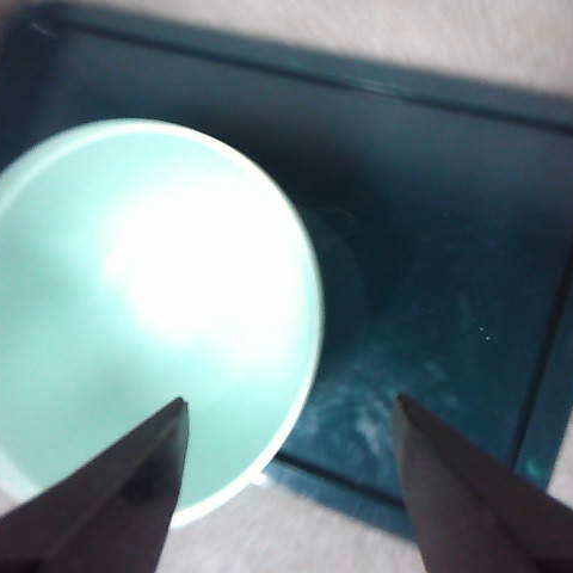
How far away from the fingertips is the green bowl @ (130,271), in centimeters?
11.9 centimetres.
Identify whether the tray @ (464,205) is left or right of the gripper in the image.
Right.
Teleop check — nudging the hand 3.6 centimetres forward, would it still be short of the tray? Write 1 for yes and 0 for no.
1
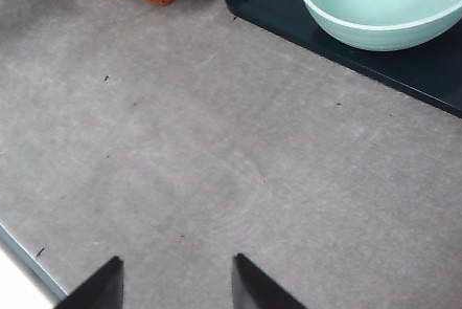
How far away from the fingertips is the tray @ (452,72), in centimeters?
27.3 centimetres.
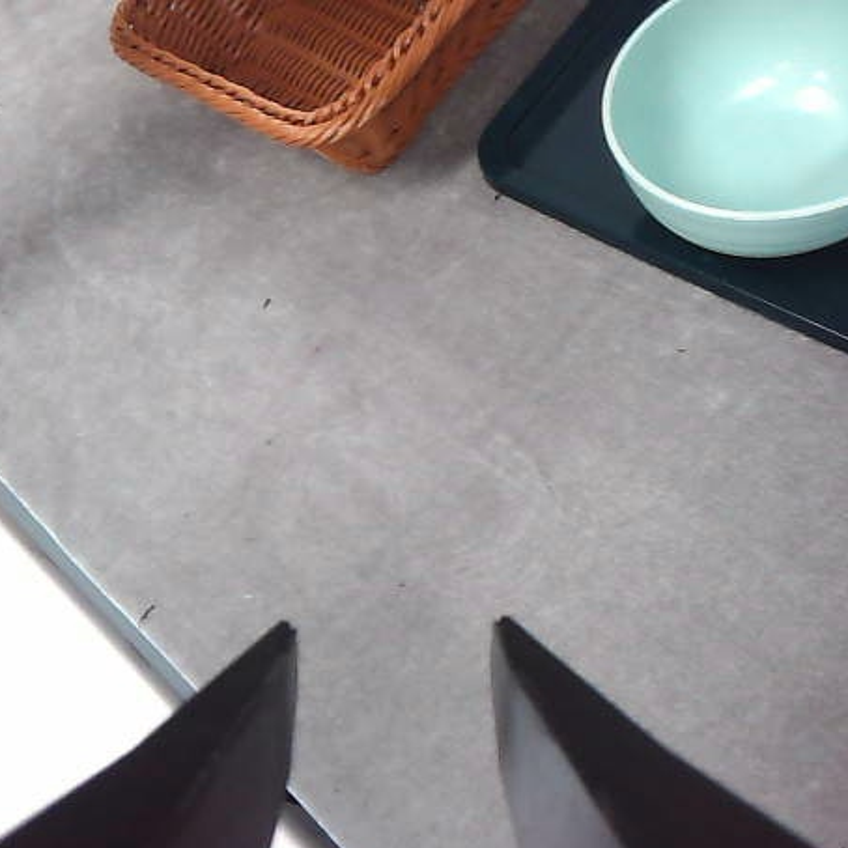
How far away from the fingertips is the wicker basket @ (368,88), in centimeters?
29.8 centimetres.
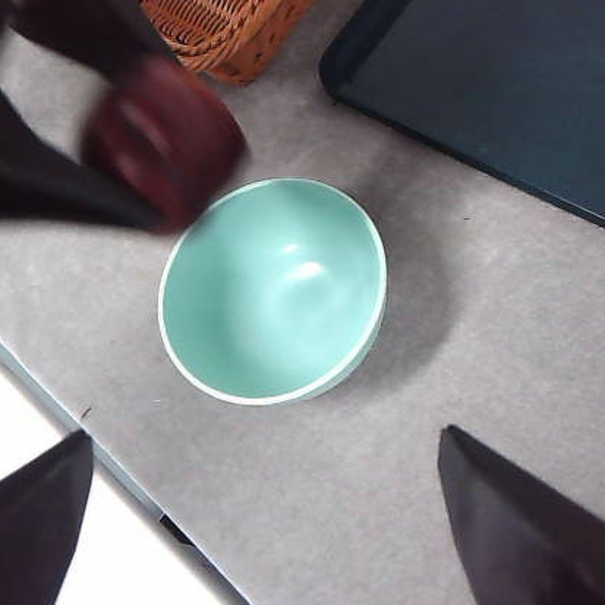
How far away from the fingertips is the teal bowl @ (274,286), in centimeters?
25.3 centimetres.
